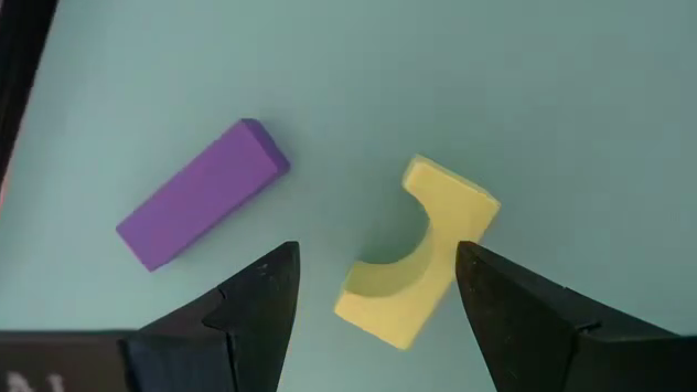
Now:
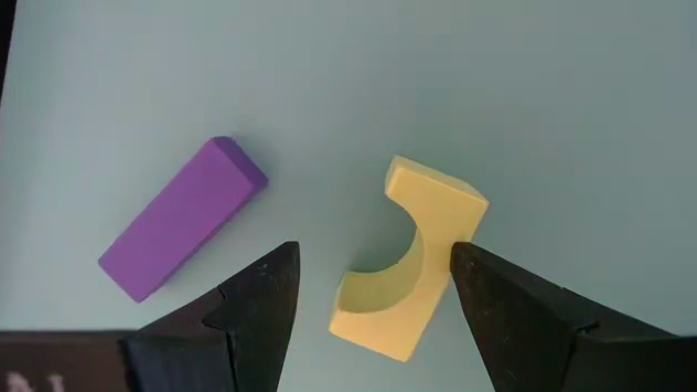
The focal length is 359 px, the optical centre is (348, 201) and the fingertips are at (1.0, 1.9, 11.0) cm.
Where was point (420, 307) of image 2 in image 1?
[425, 297]
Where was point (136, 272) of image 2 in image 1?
[152, 242]
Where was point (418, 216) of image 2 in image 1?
[432, 211]
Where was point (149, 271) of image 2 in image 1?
[164, 243]
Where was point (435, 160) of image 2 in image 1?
[449, 161]
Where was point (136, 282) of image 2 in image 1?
[151, 251]
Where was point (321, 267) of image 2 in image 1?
[331, 255]
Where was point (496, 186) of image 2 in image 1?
[506, 186]
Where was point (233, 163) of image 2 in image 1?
[259, 144]
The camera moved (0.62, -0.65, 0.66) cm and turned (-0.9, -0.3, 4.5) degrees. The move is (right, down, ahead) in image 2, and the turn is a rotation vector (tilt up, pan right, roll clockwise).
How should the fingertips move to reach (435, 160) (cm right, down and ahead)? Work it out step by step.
Match in image 1: (449, 161)
Lens distortion: small
With the camera's turn undone = (449, 161) rotated by (0.9, 0.3, -4.5) degrees = (448, 147)
Parallax in x = 448 - 435 = 13 px
Pixels from centre = 448 - 348 = 100 px
Depth = (focal length * move right - pixels from centre * move ahead) / parallax = (359 * 0.62 - 100 * 0.66) / 13 = (222.58 - 66) / 13 = 156.58 / 13 = 12.0 cm
Right of the camera = (x - centre x) * depth / focal length = (435 - 348) * 12.0 / 359 = 2.9 cm
Down from the camera = (y - centre y) * depth / focal length = (160 - 201) * 12.0 / 359 = -1.4 cm
From the fingertips = (right, down, depth) - fingertips = (2.9, -1.4, 12.0) - (1.0, 1.9, 11.0) = (1.9, -3.3, 1.0) cm
Would closing now pinch that exact spot? no
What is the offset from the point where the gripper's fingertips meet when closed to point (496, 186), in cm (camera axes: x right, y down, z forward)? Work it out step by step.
Match in image 1: (506, 186)
Lens distortion: small
With the camera's turn undone = (506, 186) rotated by (0.9, 0.3, -4.5) degrees = (507, 168)
Parallax in y = 168 - 186 = -18 px
Pixels from centre = 168 - 201 = -33 px
Depth = (focal length * move down - pixels from centre * move ahead) / parallax = (359 * (-0.65) - (-33) * 0.66) / (-18) = (-233.35 - (-21.78)) / (-18) = -211.57 / (-18) = 11.8 cm
Right of the camera = (x - centre x) * depth / focal length = (496 - 348) * 11.8 / 359 = 4.9 cm
Down from the camera = (y - centre y) * depth / focal length = (186 - 201) * 11.8 / 359 = -0.5 cm
From the fingertips = (right, down, depth) - fingertips = (4.9, -0.5, 11.8) - (1.0, 1.9, 11.0) = (3.9, -2.4, 0.8) cm
Would closing now pinch that exact spot? no
